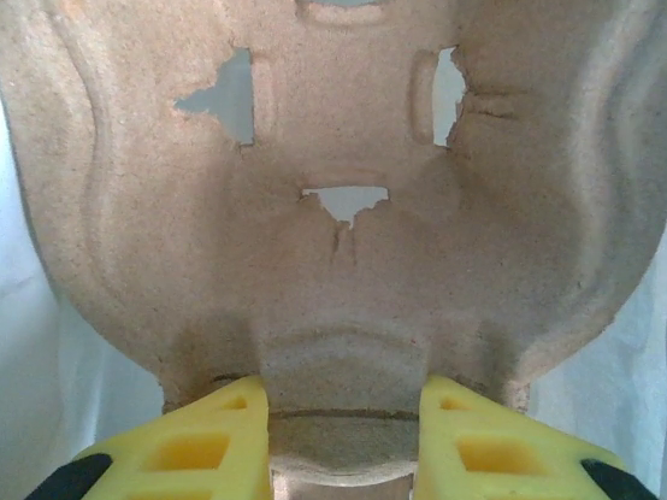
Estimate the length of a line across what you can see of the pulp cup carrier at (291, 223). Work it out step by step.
True size: about 10.4 cm
Edges: (30, 223), (663, 223)
Size in pixels = 663 - 30 = 633 px
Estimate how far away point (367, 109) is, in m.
0.112
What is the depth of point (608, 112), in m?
0.072
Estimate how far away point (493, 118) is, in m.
0.095
